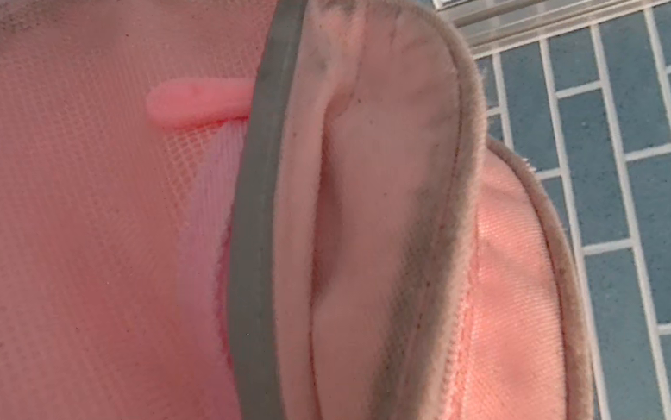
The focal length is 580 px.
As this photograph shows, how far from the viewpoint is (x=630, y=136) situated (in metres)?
0.438

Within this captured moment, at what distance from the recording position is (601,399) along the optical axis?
40.3 centimetres

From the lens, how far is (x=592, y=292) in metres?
0.422

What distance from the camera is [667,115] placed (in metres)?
0.430

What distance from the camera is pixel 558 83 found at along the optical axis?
470mm

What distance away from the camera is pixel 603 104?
45.2 centimetres

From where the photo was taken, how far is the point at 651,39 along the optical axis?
44.8 centimetres

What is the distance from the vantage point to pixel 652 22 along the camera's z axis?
451 mm
